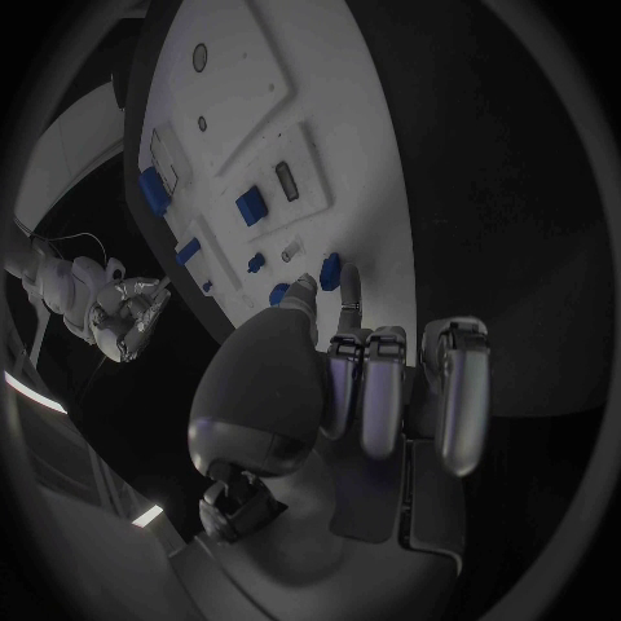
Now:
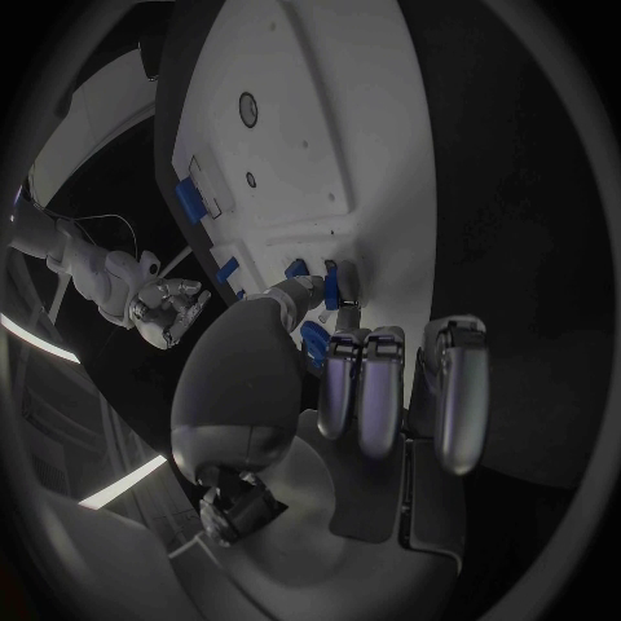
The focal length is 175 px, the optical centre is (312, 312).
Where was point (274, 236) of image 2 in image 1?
[229, 183]
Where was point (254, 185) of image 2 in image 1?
[205, 128]
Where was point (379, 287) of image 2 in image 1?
[340, 177]
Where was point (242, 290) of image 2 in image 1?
[209, 281]
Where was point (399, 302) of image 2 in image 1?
[366, 184]
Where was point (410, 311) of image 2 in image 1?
[382, 190]
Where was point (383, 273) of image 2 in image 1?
[340, 154]
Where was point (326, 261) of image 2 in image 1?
[277, 168]
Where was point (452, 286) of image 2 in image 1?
[419, 140]
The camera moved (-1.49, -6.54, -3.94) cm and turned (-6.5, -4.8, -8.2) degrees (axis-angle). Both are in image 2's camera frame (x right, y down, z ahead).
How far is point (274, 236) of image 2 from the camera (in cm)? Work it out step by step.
Match in image 1: (229, 183)
Lens distortion: too large to triangulate
Depth by eye: about 17.9 cm
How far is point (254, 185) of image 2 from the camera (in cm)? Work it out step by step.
Match in image 1: (205, 128)
Lens distortion: too large to triangulate
Depth by eye: about 13.8 cm
